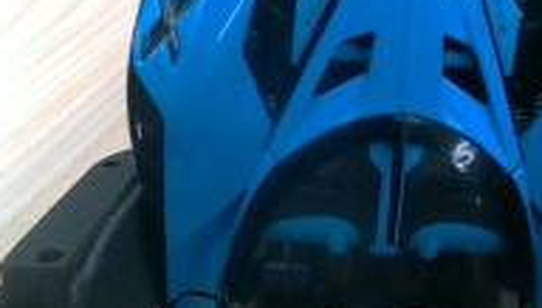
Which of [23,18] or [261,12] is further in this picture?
[23,18]

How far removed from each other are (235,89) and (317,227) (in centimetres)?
1.9

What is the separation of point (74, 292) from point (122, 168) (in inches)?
1.01

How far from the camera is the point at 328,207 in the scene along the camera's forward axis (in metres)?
0.07

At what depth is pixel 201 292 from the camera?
0.270 feet

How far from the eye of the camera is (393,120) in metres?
0.07

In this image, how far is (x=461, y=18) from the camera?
6.5 centimetres

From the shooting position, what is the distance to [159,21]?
72 mm

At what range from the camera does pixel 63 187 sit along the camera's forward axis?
242 mm

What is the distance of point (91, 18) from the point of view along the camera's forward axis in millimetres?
306

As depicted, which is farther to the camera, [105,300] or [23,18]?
[23,18]

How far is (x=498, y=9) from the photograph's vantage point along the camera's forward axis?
66mm

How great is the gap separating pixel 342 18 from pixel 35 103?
0.752ft

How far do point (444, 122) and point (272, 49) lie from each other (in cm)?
2.1

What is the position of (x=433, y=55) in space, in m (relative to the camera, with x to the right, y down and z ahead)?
(0.018, -0.011, 0.066)

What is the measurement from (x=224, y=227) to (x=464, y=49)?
0.04m

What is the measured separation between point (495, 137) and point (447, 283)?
0.02 m

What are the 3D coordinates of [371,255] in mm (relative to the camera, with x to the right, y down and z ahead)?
(12, 12, 74)

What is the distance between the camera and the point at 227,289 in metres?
0.08

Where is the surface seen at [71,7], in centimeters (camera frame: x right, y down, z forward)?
(-9.8, -7.3, 31.1)

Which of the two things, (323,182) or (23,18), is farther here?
(23,18)
